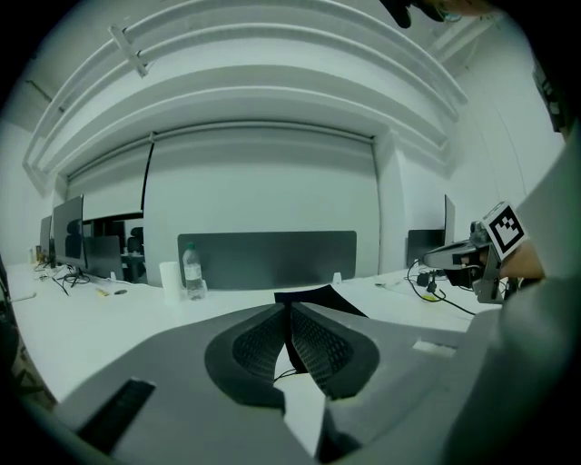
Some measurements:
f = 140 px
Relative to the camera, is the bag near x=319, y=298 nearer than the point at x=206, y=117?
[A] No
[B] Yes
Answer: [B] Yes
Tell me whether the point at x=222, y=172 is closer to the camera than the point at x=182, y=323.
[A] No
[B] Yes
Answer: [A] No
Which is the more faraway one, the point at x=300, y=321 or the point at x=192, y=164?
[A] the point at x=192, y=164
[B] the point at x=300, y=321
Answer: [A] the point at x=192, y=164
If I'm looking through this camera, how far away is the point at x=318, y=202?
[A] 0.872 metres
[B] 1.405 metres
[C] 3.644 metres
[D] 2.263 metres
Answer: [A] 0.872 metres
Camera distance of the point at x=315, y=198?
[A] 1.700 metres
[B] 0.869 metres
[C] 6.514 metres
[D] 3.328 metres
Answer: [B] 0.869 metres
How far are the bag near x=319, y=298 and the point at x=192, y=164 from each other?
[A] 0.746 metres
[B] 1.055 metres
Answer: [B] 1.055 metres
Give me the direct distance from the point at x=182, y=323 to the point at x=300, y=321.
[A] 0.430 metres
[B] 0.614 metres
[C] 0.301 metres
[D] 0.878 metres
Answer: [A] 0.430 metres
